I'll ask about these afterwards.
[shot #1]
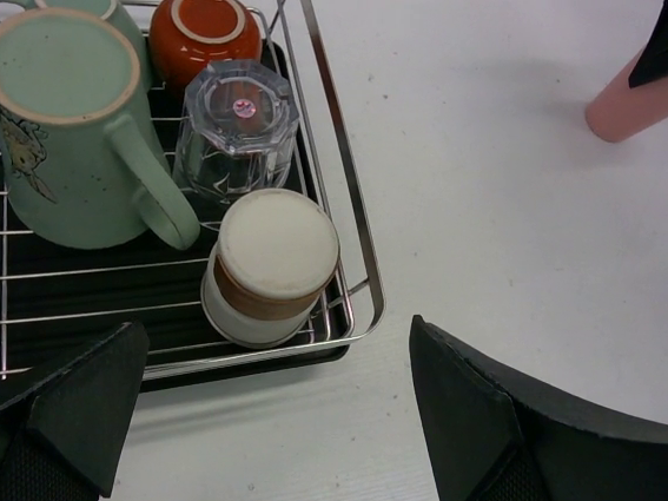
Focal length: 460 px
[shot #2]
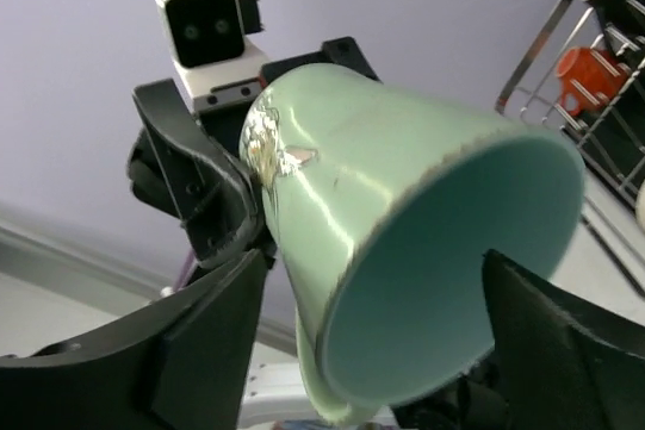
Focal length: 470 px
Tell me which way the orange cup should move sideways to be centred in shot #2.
left
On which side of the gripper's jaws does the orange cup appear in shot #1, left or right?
left
